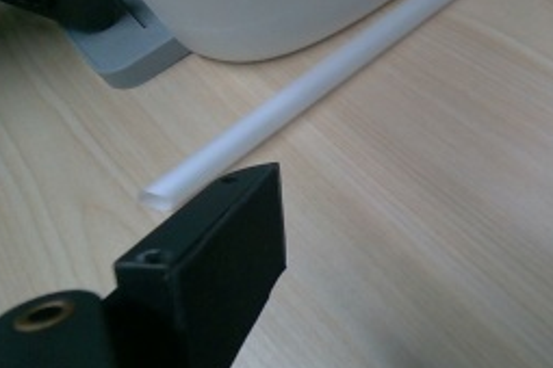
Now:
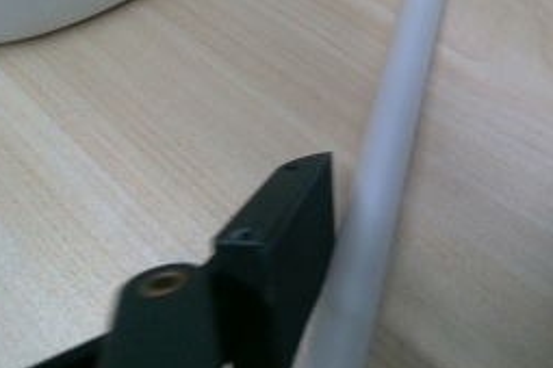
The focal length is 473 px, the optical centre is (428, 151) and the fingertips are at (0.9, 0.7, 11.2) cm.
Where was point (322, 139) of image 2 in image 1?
[471, 122]
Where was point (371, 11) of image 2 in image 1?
[504, 41]
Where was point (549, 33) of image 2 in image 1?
out of view
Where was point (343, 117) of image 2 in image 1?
[485, 109]
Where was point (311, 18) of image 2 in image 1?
[460, 45]
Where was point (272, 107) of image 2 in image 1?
[436, 102]
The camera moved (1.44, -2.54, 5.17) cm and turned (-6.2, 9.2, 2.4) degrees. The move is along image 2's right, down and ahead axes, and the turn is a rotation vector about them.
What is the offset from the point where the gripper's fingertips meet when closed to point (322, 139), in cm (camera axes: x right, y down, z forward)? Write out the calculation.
Same point in image 1: (471, 122)
Lens distortion: small
With the camera's turn undone = (471, 122) rotated by (6.2, -9.2, -2.4) degrees = (393, 70)
Parallax in x = 393 − 322 = 71 px
Pixels from centre = 393 − 428 = -35 px
Depth = (focal length × move right − pixels from centre × move ahead) ÷ parallax = (473 × 1.44 − (-35) × 5.17) ÷ 71 = (681.12 − (-180.95)) ÷ 71 = 862.07 ÷ 71 = 12.1 cm
Right of the camera = (x − centre x) × depth ÷ focal length = (322 − 428) × 12.1 ÷ 473 = -2.7 cm
Down from the camera = (y − centre y) × depth ÷ focal length = (139 − 151) × 12.1 ÷ 473 = -0.3 cm
Offset = (right, down, depth) − fingertips = (-2.7, -0.3, 12.1) − (0.9, 0.7, 11.2) = (-3.6, -1.0, 0.9) cm
Would the fingertips close on that exact spot? maybe
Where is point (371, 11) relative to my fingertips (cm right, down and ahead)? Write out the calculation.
Same point in image 1: (504, 41)
Lens distortion: small
With the camera's turn undone = (504, 41) rotated by (6.2, -9.2, -2.4) degrees = (423, -15)
Parallax in x = 423 − 371 = 52 px
Pixels from centre = 423 − 428 = -5 px
Depth = (focal length × move right − pixels from centre × move ahead) ÷ parallax = (473 × 1.44 − (-5) × 5.17) ÷ 52 = (681.12 − (-25.85)) ÷ 52 = 706.97 ÷ 52 = 13.6 cm
Right of the camera = (x − centre x) × depth ÷ focal length = (371 − 428) × 13.6 ÷ 473 = -1.6 cm
Down from the camera = (y − centre y) × depth ÷ focal length = (11 − 151) × 13.6 ÷ 473 = -4.0 cm
Offset = (right, down, depth) − fingertips = (-1.6, -4.0, 13.6) − (0.9, 0.7, 11.2) = (-2.5, -4.7, 2.4) cm
Would the fingertips close on that exact spot? no
